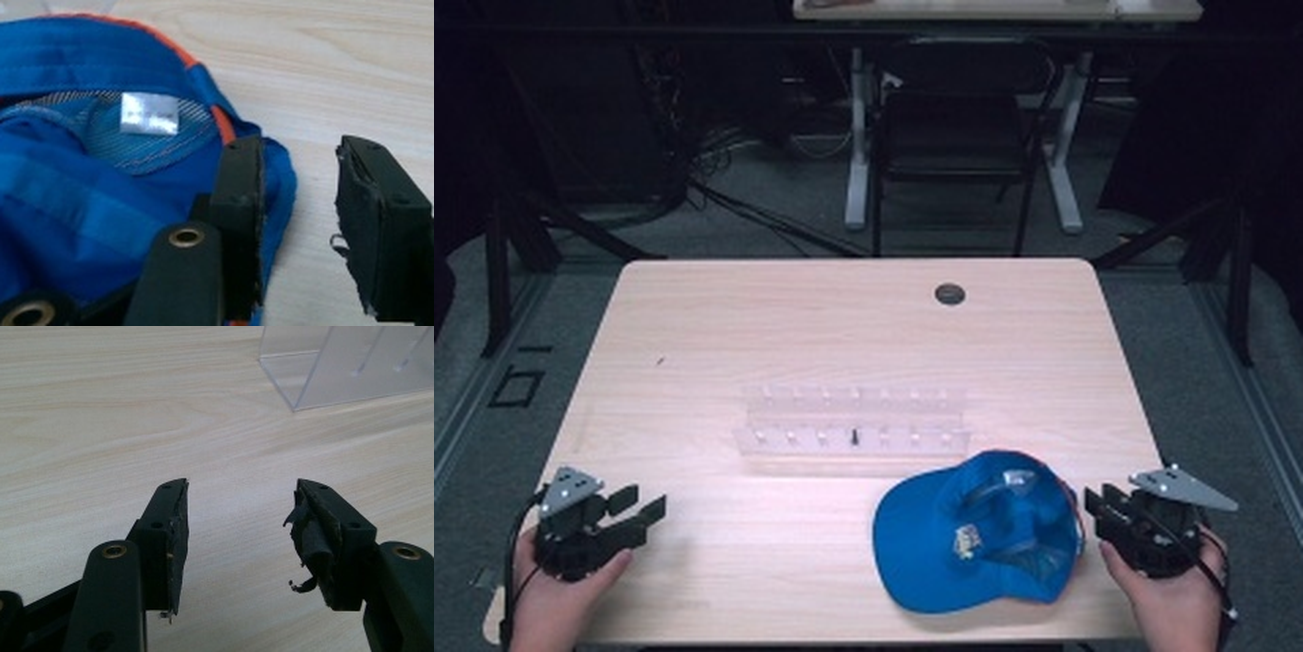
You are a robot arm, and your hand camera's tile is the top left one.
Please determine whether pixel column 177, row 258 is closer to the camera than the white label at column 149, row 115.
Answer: Yes
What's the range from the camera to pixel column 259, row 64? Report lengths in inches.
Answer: Approximately 8.4 inches
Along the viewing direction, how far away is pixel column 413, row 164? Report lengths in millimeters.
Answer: Approximately 173 millimeters
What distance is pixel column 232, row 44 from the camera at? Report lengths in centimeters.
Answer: Approximately 22.3 centimeters
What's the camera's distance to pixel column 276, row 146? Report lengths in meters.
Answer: Approximately 0.174 meters
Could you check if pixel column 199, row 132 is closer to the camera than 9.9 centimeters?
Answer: No
